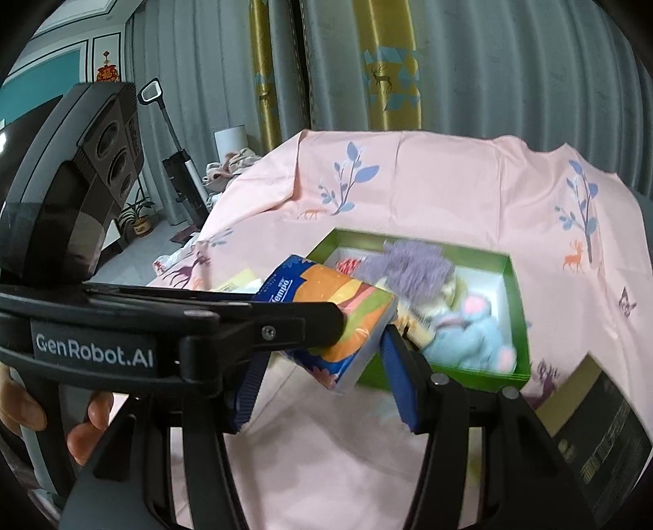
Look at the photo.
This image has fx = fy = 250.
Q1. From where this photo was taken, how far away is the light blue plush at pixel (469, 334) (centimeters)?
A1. Maybe 17.8 cm.

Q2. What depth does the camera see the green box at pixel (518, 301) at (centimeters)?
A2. 21.2 cm, roughly.

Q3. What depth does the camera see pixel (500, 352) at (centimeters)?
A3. Pixel (500, 352) sits about 17.6 cm away.

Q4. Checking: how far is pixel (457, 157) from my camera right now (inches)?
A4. Pixel (457, 157) sits about 18.4 in away.

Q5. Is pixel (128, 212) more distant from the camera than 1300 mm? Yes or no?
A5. yes

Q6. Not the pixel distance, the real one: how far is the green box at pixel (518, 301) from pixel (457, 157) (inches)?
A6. Roughly 15.3 in in a straight line.

